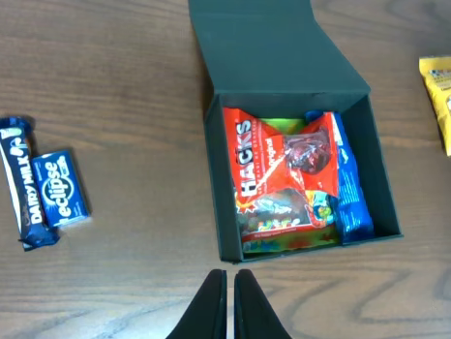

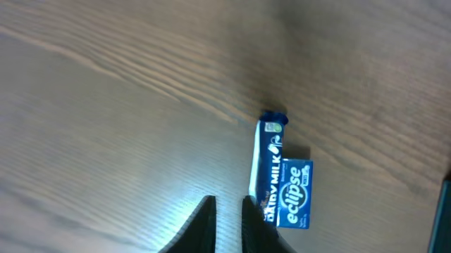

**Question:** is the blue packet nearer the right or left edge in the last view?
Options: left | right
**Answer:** right

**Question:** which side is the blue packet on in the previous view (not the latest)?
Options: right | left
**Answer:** left

